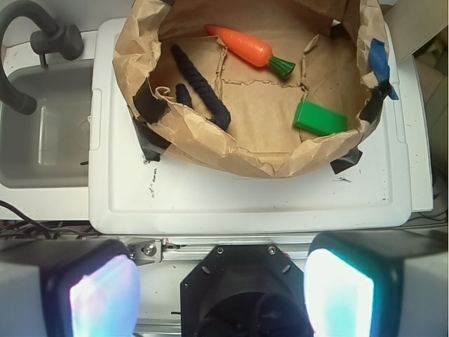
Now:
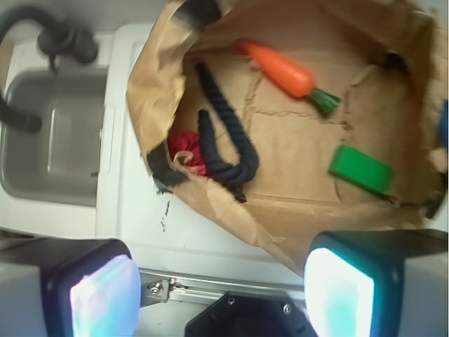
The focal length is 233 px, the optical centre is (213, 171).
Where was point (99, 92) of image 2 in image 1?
[85, 87]
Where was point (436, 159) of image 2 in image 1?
[367, 80]
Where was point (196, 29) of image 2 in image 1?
[167, 2]
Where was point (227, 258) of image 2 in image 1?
[213, 213]
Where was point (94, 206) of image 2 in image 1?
[86, 184]
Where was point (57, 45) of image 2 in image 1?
[49, 38]
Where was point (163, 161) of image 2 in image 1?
[147, 96]
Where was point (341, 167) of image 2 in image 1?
[302, 118]
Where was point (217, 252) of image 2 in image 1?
[203, 209]
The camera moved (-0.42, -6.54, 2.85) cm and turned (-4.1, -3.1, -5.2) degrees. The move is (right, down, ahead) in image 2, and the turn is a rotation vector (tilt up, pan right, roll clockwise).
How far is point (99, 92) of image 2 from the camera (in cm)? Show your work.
In image 1: (85, 87)
Lens distortion: too large to triangulate
Depth ≈ 33.1 cm
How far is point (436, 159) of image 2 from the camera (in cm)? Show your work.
In image 1: (367, 80)
Lens distortion: too large to triangulate
Depth ≈ 13.7 cm
